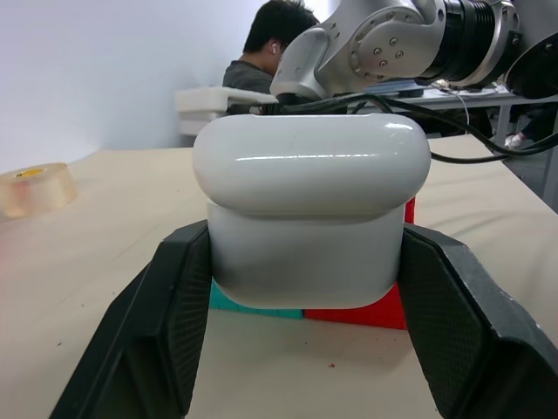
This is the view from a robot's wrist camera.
Please tell me the depth of the spot at pixel [383, 140] as seen from the camera. -> 7.5 cm.
Please tell me the depth of the white case near [309, 210] as seen from the camera. -> 7.8 cm.
Please tell me the depth of the spot at pixel [280, 331] as seen from the camera. -> 22.5 cm.
Please tell me the depth of the spot at pixel [363, 176] as seen from the camera. -> 7.4 cm.
Please tell me the depth of the spot at pixel [496, 187] as seen from the camera. -> 41.0 cm.
